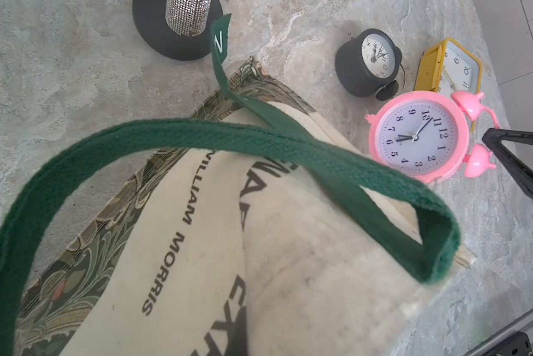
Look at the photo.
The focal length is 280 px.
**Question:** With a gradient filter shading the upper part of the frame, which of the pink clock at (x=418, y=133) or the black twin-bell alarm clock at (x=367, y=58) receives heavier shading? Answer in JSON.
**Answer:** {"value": "the black twin-bell alarm clock"}

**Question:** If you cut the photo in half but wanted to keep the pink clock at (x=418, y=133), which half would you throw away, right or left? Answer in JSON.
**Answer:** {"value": "left"}

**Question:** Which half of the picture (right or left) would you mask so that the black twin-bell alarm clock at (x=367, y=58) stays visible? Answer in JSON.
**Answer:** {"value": "left"}

